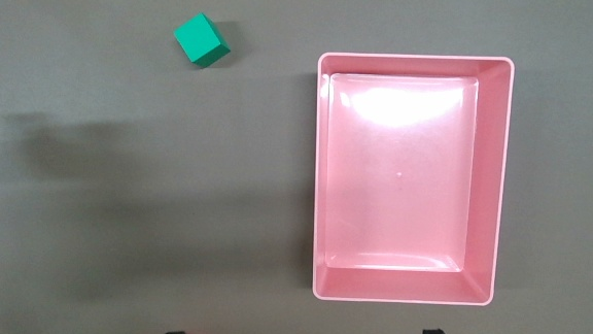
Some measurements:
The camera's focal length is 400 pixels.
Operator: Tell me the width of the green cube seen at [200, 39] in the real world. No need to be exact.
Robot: 5 cm
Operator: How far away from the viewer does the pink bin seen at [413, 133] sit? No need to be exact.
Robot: 60 cm
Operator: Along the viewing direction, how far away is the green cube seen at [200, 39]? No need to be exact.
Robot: 54 cm
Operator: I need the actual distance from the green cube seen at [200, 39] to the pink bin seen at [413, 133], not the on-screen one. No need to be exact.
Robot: 33 cm
